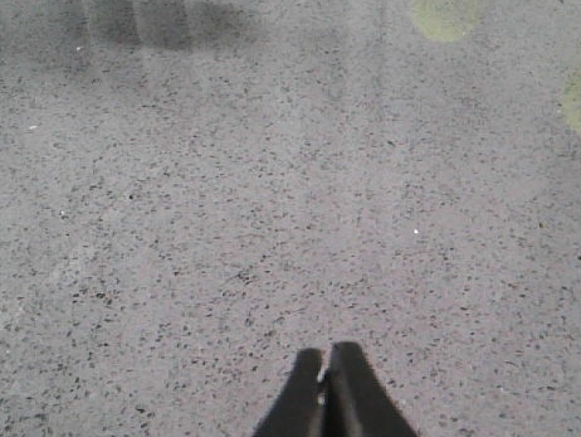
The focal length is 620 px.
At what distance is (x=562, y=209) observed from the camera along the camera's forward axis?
331 mm

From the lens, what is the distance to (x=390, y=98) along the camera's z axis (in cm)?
40.7

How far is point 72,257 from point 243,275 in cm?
8.2

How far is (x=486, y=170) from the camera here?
354 millimetres

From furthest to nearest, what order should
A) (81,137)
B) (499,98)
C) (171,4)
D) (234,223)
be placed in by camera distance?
(171,4) > (499,98) > (81,137) > (234,223)

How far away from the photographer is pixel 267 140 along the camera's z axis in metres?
0.372

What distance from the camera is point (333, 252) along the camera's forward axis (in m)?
0.306

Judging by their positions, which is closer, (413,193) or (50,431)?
(50,431)

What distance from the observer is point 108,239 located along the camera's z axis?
31.2 cm

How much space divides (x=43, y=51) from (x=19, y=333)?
0.240 metres

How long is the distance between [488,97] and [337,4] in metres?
0.163

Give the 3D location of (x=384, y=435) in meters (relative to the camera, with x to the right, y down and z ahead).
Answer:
(0.012, 0.029, 0.082)

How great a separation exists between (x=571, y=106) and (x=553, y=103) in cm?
1.1

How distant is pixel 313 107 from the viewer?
398mm

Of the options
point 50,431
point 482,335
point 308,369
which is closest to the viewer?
point 308,369

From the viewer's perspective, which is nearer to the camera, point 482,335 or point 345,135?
point 482,335

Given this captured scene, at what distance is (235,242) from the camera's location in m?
0.311

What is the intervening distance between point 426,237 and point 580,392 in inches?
4.02

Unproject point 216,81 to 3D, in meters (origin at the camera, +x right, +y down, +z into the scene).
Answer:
(-0.049, -0.091, 0.418)

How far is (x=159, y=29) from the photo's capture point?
466 millimetres

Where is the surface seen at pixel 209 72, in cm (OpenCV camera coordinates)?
(-5.5, -9.9, 42.6)

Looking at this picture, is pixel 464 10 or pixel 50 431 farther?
pixel 464 10
